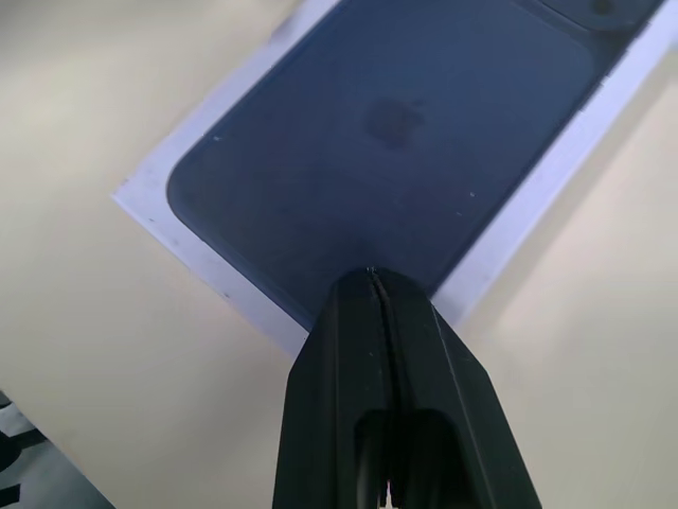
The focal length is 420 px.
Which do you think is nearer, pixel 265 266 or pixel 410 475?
pixel 410 475

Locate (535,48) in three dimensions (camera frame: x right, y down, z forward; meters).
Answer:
(0.058, -0.059, 0.118)

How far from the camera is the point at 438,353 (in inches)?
2.54

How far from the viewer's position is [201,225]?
10.6cm

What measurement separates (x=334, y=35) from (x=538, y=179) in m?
0.07

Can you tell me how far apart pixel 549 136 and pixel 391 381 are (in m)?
0.09

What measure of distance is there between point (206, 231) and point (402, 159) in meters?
0.05

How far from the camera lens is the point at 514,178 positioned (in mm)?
111

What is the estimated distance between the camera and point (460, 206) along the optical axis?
106 millimetres

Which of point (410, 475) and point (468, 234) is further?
point (468, 234)

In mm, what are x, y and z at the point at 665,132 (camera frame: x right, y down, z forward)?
(94, -35, 117)

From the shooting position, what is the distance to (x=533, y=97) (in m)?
0.12

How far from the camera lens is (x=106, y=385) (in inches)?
4.54

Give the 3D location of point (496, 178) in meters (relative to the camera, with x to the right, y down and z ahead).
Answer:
(0.043, -0.020, 0.110)

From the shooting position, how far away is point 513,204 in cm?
11.0

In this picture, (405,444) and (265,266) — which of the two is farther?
(265,266)

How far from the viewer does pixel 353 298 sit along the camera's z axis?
0.08m

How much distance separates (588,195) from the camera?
11.4 cm

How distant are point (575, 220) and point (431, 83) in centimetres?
5.4

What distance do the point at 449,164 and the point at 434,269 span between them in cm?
2.7

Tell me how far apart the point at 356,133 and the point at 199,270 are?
55 millimetres
